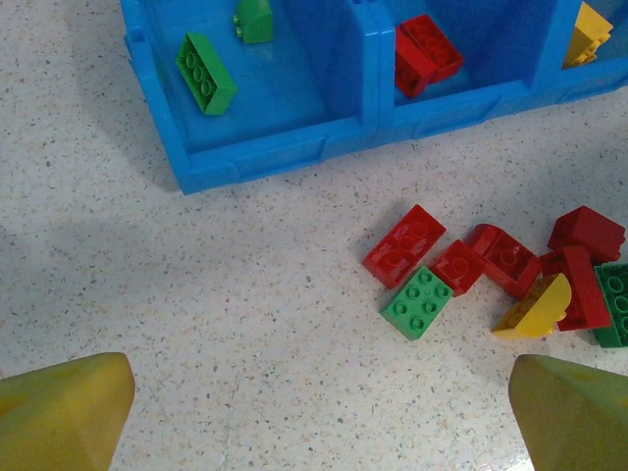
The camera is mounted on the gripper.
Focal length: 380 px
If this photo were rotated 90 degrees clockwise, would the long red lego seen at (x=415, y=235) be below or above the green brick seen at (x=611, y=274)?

Above.

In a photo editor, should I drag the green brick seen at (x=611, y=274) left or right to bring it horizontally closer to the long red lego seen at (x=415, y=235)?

Left.

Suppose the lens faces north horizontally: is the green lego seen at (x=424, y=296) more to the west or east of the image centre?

East.

